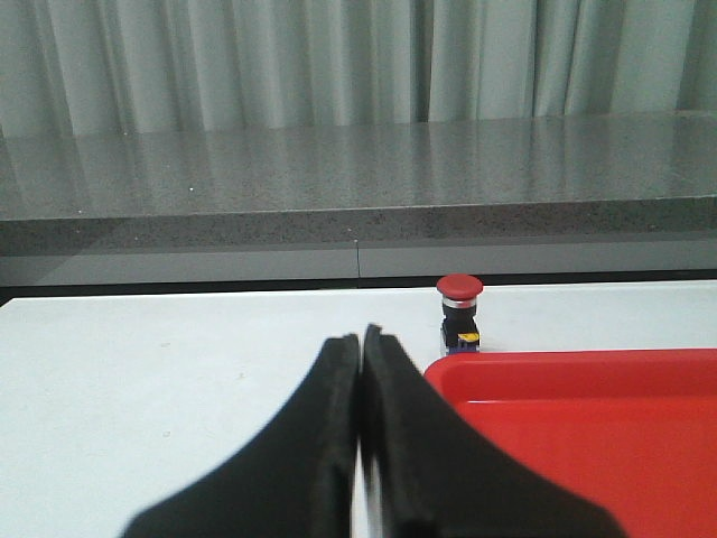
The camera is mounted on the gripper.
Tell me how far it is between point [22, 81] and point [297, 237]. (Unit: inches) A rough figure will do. About 33in, straight-line.
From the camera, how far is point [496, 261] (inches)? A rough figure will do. 24in.
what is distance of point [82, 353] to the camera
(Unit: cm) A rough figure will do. That's 52cm.
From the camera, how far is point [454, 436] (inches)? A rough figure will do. It's roughly 3in from the lens.
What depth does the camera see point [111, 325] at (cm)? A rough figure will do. Maybe 57cm.
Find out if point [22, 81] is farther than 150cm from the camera No.
